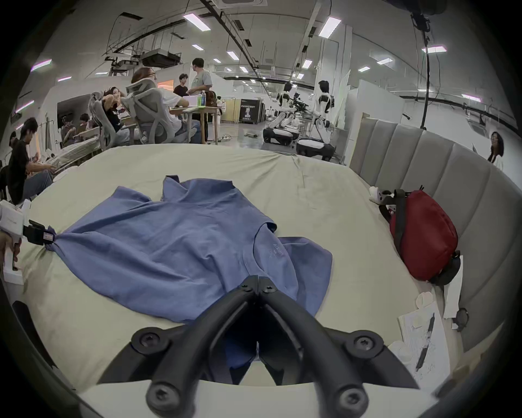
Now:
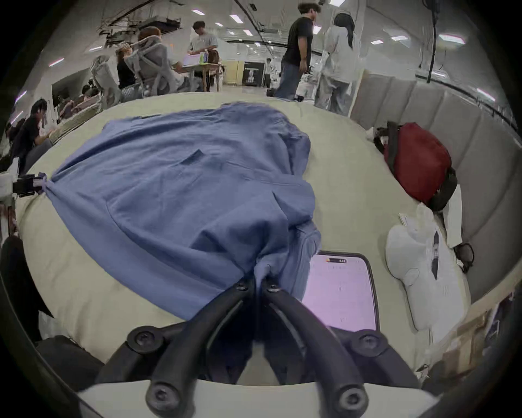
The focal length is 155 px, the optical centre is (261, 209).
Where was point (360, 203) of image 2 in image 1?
[364, 322]
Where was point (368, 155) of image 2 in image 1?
[375, 235]
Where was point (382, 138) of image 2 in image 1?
[389, 206]
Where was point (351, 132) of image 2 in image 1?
[356, 195]
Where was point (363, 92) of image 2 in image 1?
[363, 139]
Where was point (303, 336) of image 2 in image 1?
on the gripper
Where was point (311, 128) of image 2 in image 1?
[318, 209]
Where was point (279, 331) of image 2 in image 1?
on the gripper
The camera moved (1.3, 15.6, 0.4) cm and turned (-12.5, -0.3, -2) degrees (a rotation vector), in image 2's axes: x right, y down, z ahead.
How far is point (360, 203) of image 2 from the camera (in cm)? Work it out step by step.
In image 1: (364, 322)
Lens distortion: too large to triangulate
Depth ~ 19.9 cm
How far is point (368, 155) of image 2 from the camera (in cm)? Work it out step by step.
In image 1: (375, 235)
Lens distortion: too large to triangulate
Depth ~ 35.1 cm
